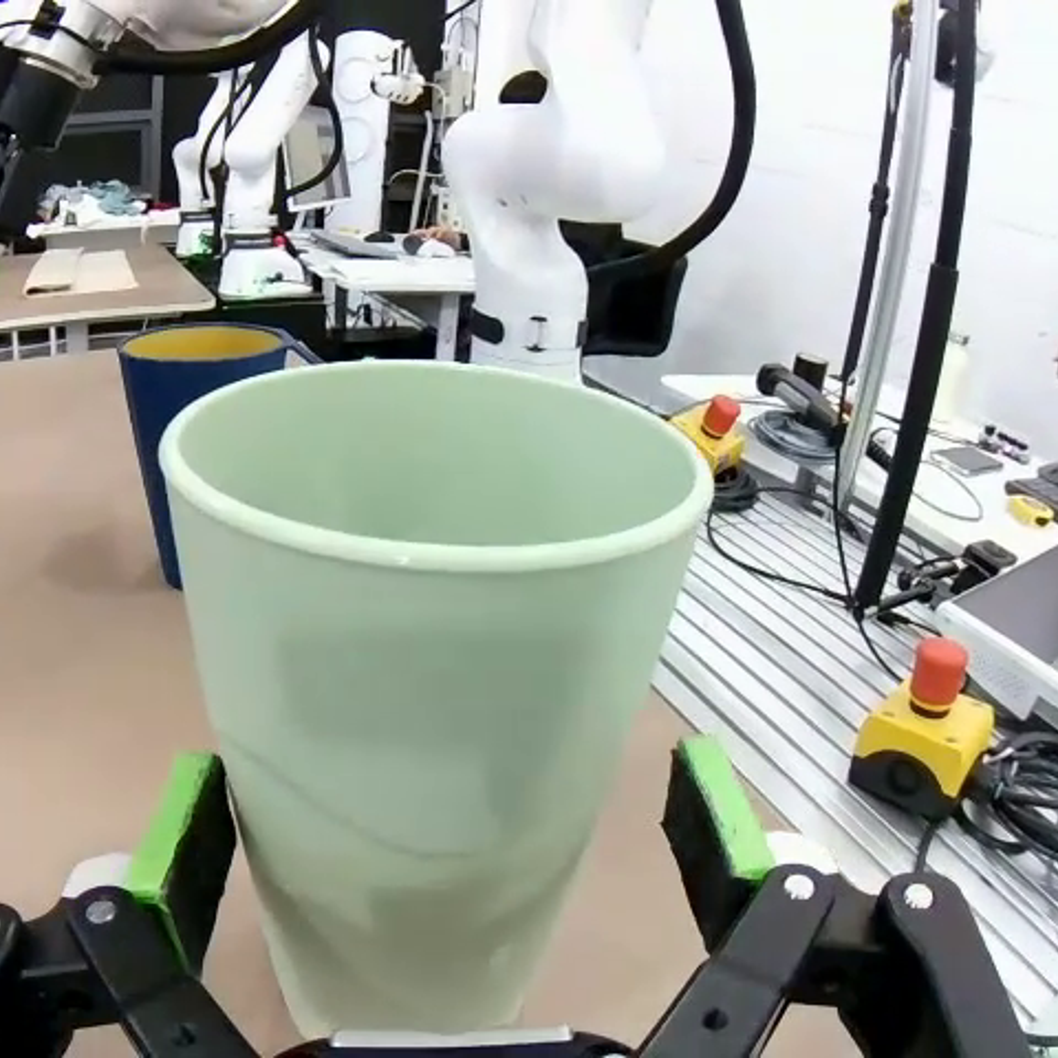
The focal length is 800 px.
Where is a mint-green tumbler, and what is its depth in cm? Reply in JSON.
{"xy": [378, 649], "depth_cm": 9.1}
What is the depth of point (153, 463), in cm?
34.2
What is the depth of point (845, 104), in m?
2.175
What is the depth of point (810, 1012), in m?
0.187
